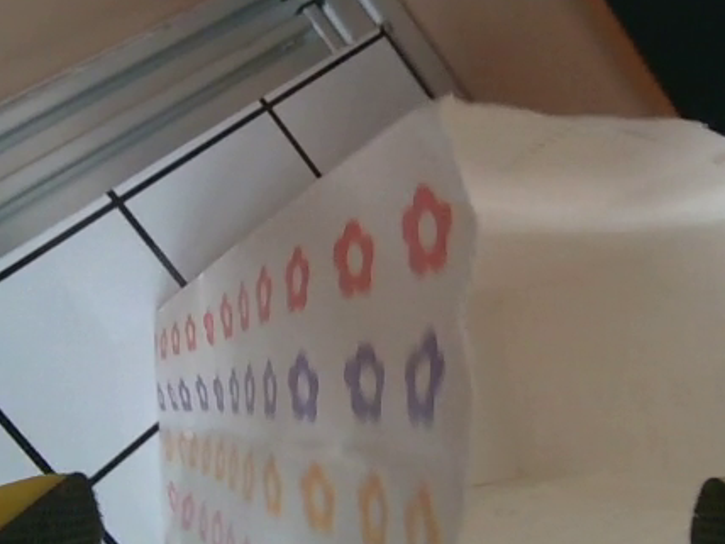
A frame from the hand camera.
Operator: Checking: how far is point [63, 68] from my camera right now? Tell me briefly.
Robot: The estimated depth of point [63, 68] from the camera is 338 millimeters.
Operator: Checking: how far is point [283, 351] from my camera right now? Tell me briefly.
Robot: The estimated depth of point [283, 351] from the camera is 158 millimeters.
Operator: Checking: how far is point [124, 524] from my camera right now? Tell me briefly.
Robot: The estimated depth of point [124, 524] from the camera is 314 millimeters.
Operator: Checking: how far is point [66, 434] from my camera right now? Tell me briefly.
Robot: The estimated depth of point [66, 434] from the camera is 311 millimeters.
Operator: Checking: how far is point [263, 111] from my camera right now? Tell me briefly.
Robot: The estimated depth of point [263, 111] from the camera is 380 millimeters.
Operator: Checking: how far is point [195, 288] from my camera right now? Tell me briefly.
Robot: The estimated depth of point [195, 288] from the camera is 251 millimeters.
